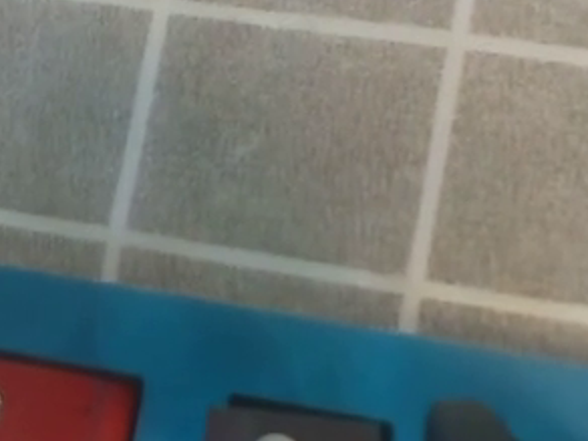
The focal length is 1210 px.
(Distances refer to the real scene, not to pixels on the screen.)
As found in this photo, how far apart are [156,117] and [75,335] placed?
0.04m

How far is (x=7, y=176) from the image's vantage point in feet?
0.68

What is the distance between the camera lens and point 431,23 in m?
0.20

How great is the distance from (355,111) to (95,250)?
0.05 meters

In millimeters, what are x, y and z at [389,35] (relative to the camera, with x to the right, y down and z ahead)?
(16, -31, 204)

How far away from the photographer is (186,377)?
7.50 inches

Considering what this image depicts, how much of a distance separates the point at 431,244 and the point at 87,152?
6.0cm

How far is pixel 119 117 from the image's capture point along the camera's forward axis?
206 millimetres

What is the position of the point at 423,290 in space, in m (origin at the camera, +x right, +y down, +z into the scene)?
(0.021, 0.011, 0.195)

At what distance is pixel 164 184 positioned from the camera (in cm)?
20.3

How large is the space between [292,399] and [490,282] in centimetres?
3.6

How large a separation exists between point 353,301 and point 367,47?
0.04 meters

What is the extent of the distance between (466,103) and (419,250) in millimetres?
25

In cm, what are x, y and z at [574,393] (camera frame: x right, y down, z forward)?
(4.2, 2.6, 18.4)

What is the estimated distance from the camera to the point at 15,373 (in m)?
0.16

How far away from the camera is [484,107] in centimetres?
20.0

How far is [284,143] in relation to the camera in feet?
0.66

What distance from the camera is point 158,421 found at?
0.623ft
